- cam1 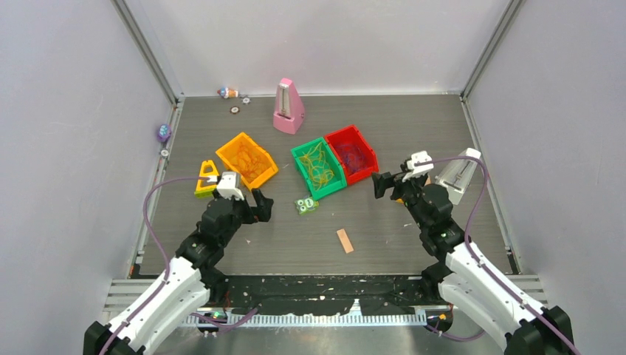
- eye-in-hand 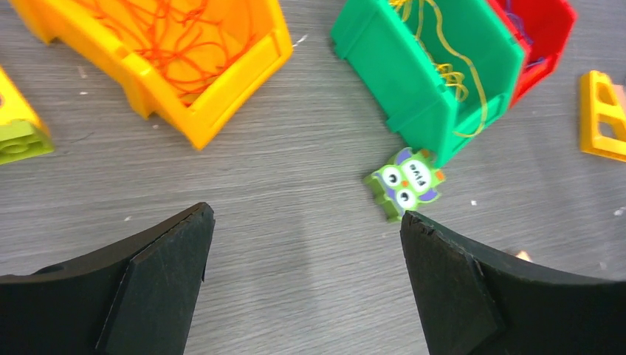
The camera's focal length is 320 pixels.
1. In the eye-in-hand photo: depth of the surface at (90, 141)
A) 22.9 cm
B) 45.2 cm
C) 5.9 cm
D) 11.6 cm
A
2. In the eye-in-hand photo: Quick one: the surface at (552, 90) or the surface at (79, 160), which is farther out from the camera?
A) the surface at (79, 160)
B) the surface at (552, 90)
B
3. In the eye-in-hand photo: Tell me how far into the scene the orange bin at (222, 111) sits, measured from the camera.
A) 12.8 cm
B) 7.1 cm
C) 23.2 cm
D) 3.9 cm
C
